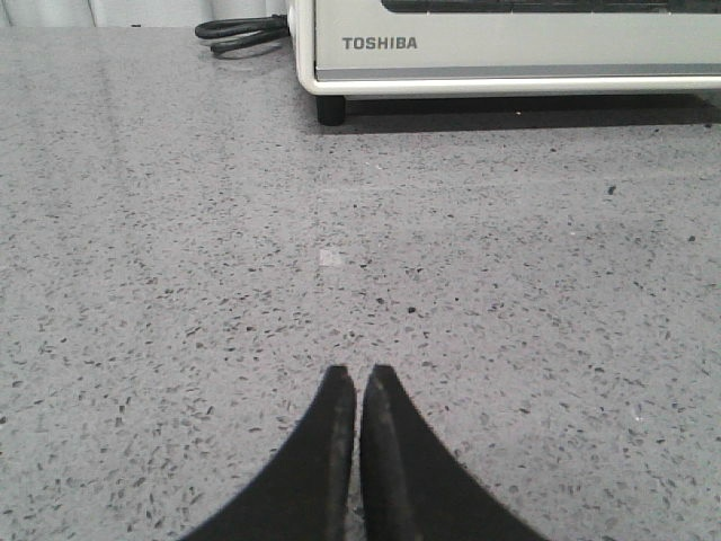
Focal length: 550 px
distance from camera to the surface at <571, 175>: 286 mm
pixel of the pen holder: no pen holder in this image
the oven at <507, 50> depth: 310 mm
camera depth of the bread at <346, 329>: not in this picture
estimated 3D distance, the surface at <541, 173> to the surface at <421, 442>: 233 mm
